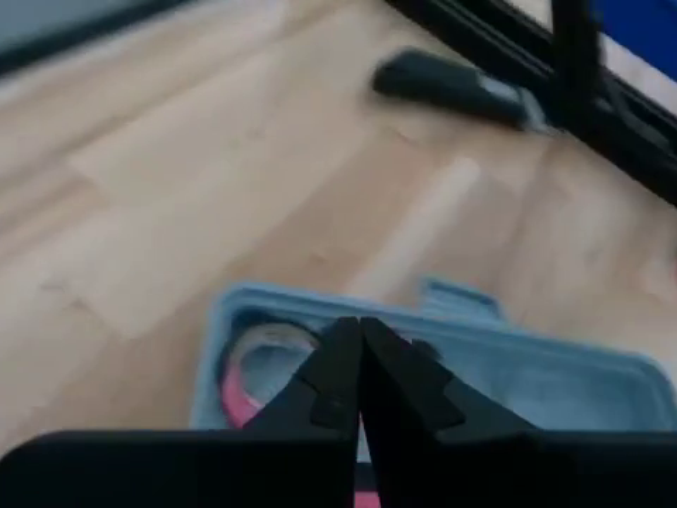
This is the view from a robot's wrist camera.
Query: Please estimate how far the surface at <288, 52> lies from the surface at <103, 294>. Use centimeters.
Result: About 19.8 centimetres
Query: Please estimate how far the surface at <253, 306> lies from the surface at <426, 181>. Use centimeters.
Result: About 14.3 centimetres
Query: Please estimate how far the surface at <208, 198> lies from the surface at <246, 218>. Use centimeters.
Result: About 2.1 centimetres
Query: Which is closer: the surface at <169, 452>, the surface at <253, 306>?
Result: The surface at <169, 452>
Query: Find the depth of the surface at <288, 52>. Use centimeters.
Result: About 29.4 centimetres
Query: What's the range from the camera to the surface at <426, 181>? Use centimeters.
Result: About 27.2 centimetres
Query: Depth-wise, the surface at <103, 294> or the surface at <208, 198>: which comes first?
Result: The surface at <103, 294>
